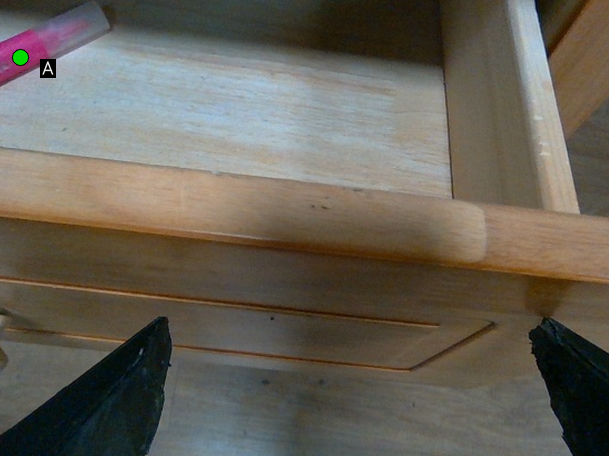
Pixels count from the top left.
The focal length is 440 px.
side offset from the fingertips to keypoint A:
15.2 cm left
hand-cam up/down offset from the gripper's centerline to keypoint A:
3.5 cm up
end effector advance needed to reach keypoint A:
15.6 cm
